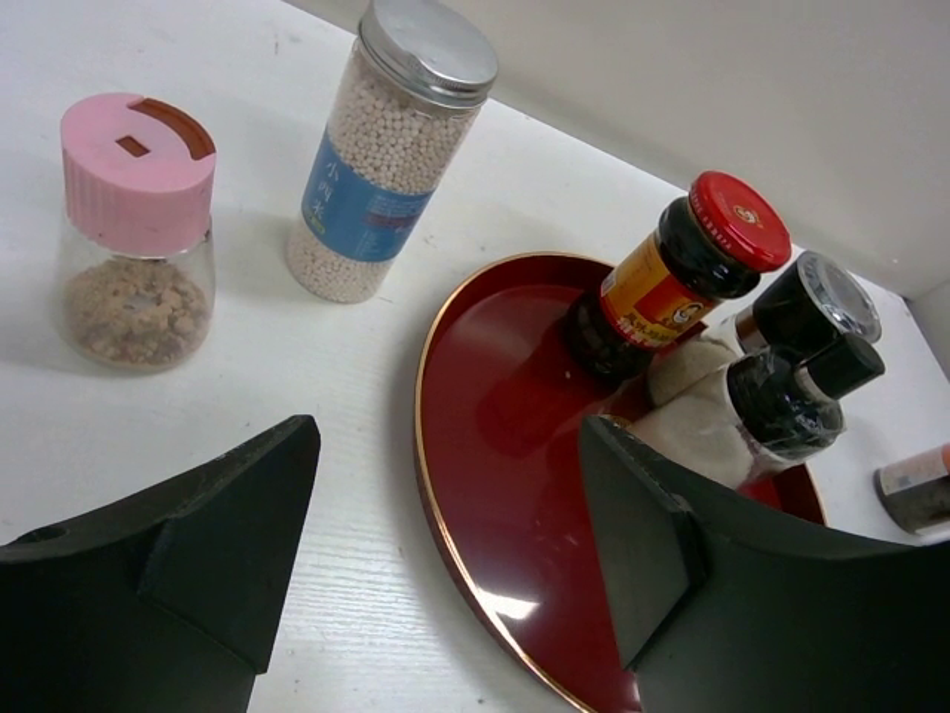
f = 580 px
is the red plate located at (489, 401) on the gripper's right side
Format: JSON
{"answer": true}
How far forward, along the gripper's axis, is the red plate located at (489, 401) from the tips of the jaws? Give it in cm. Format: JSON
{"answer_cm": 11.7}
